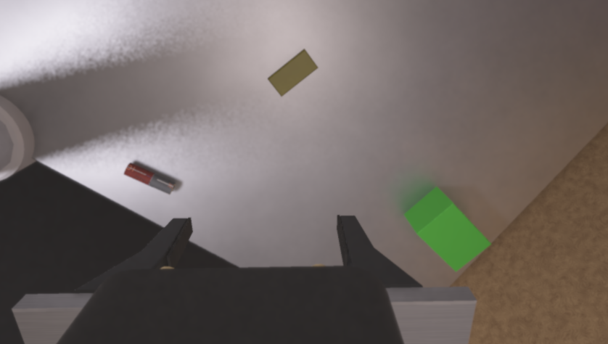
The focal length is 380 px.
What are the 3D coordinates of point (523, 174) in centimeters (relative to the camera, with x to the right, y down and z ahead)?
(25.2, 0.3, 43.6)

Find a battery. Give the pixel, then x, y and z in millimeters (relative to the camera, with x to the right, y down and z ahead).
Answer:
(149,178), at (-159, 7, 391)

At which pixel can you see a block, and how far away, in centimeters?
(292, 72), 36.6 centimeters

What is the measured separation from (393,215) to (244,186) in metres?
0.176

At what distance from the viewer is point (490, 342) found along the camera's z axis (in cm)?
61.4

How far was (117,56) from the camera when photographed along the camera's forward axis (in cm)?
36.0

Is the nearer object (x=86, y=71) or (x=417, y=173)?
(x=86, y=71)

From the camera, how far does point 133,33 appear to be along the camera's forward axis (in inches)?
13.91

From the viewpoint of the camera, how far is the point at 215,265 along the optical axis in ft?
3.029

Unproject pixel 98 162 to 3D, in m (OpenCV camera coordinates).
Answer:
(-0.214, -0.009, 0.395)

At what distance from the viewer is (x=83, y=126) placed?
381 mm

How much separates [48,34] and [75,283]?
46.0 cm

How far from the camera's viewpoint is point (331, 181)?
422mm

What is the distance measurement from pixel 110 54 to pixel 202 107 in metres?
0.096

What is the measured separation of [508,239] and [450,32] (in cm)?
47.0

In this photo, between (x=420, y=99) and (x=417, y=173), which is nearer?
(x=420, y=99)

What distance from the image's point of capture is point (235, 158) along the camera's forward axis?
0.404m

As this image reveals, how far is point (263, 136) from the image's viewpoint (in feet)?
1.305
